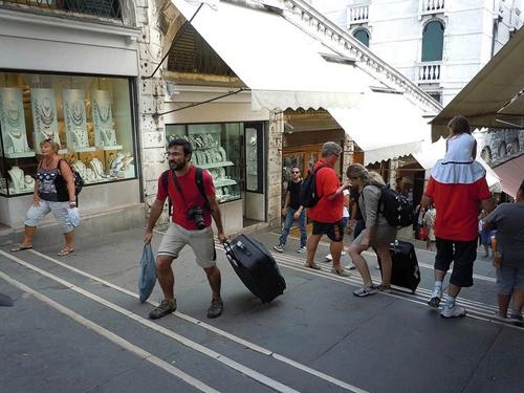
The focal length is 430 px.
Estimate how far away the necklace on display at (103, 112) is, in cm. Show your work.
Opposite edges: (102, 99), (102, 126)
Physical size ~ 48.1 cm
Size in the image = 126 - 99 = 27 px
Depth = focal length * physical size / size in the image = 430 * 48.1 / 27 = 766.0 cm
